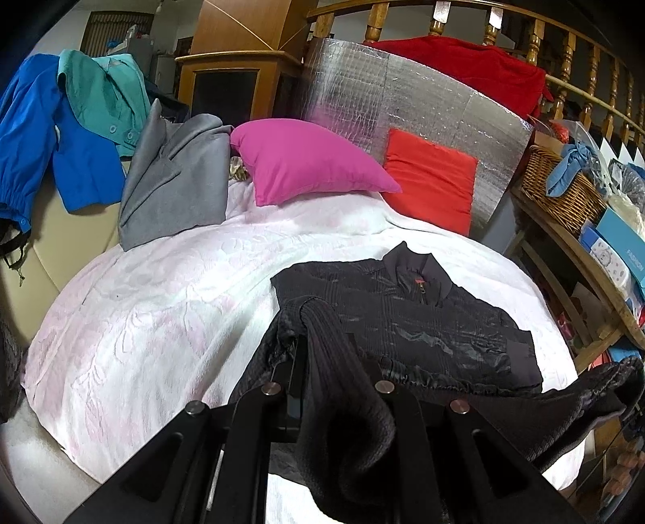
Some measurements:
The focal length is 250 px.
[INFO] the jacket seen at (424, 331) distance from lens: 33.7 centimeters
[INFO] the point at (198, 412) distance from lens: 6.2 centimeters
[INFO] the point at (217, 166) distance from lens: 53.1 centimeters
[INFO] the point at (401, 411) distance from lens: 6.3 centimeters
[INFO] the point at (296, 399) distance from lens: 7.4 centimeters
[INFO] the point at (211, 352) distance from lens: 29.3 centimeters
